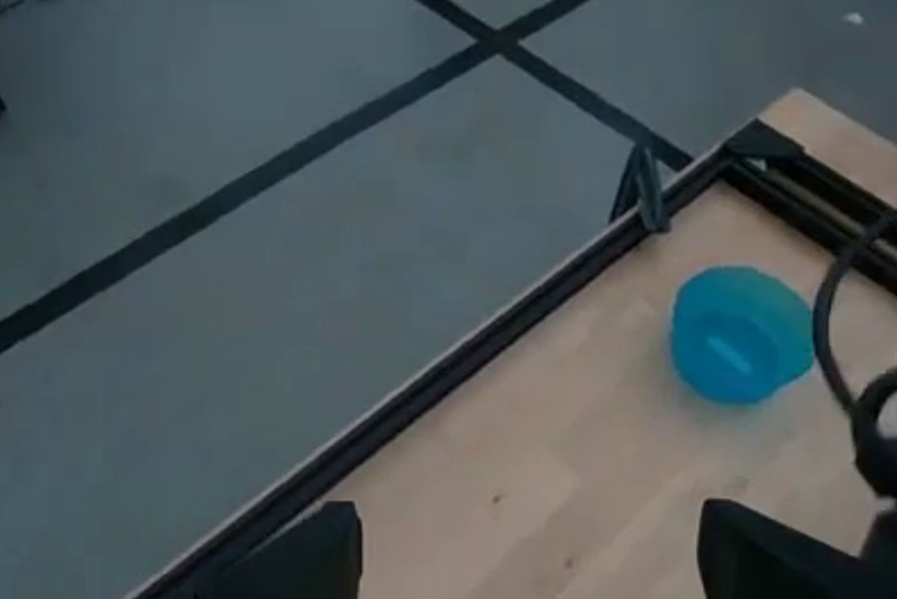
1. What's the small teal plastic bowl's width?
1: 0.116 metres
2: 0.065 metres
1
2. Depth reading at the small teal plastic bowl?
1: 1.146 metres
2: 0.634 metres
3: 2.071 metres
2
